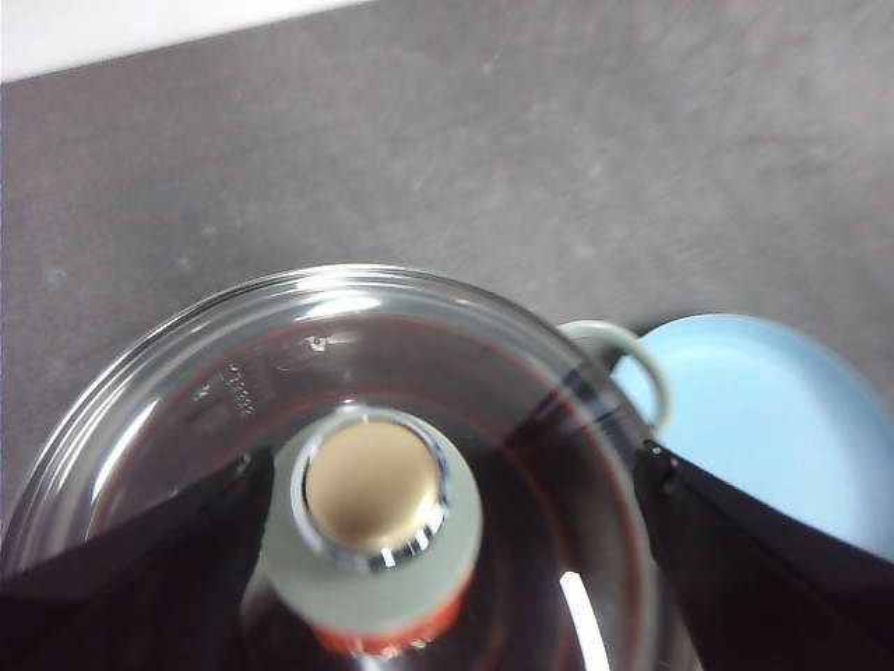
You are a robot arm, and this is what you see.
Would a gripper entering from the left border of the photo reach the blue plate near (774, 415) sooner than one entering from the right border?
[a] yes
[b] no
[b] no

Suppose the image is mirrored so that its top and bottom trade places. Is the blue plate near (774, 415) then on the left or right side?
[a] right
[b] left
[a] right

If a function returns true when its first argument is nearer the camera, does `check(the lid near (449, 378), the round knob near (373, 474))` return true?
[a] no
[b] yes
[a] no

